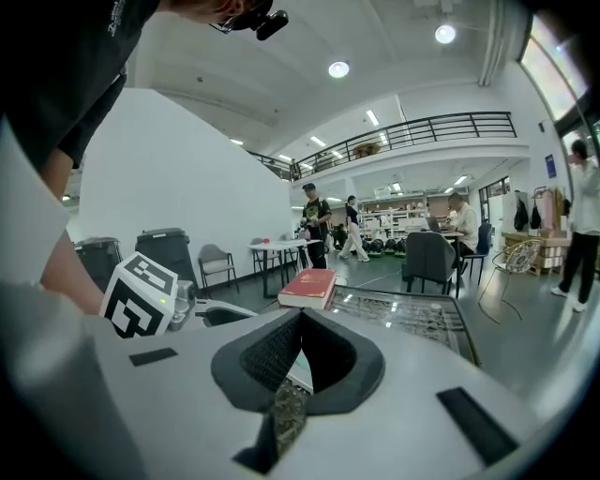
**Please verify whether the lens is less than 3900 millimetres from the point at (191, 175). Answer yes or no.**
yes

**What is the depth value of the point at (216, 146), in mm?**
1992 millimetres

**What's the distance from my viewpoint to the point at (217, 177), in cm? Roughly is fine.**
208 centimetres

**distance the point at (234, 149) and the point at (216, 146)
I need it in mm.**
367 millimetres

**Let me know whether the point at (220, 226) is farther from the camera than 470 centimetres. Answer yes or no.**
no

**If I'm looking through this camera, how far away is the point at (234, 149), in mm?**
2267 millimetres

